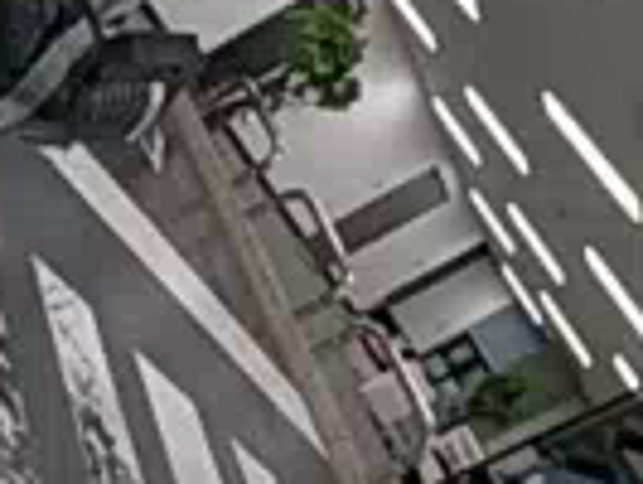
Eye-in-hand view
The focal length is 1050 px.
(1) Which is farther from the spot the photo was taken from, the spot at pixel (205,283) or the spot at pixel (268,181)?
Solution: the spot at pixel (268,181)
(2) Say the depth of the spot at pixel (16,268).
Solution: around 3.23 metres
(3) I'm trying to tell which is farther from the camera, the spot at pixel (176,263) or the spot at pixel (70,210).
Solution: the spot at pixel (176,263)
